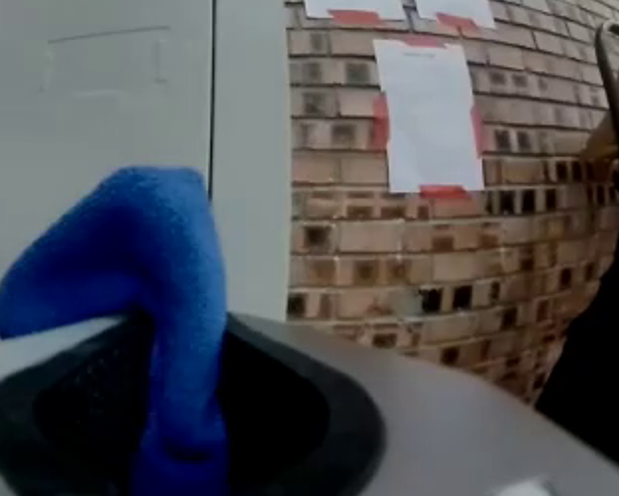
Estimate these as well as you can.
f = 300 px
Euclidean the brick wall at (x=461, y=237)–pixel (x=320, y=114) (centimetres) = 37.0
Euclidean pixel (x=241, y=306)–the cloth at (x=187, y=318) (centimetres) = 2.7
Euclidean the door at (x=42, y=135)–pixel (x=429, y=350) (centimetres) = 71.9
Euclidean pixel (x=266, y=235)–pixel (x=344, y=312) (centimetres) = 51.0
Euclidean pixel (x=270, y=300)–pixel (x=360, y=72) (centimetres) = 56.6
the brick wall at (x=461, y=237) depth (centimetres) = 63.3
